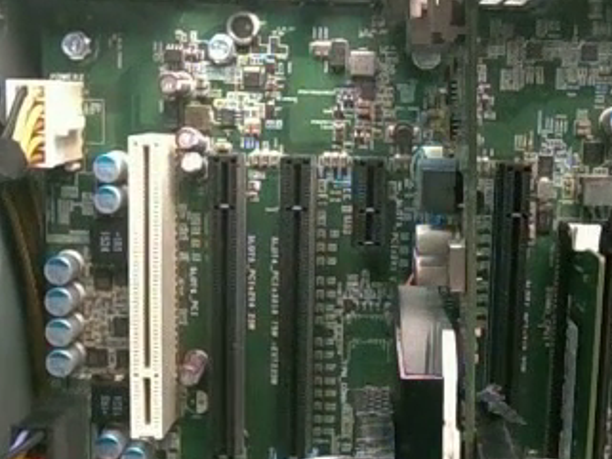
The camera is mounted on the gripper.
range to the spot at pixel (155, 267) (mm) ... 218
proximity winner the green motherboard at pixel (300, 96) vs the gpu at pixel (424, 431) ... gpu
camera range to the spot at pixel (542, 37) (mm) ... 205
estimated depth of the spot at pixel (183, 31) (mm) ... 216
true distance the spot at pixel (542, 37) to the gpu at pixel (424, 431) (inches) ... 5
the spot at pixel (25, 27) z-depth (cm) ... 22
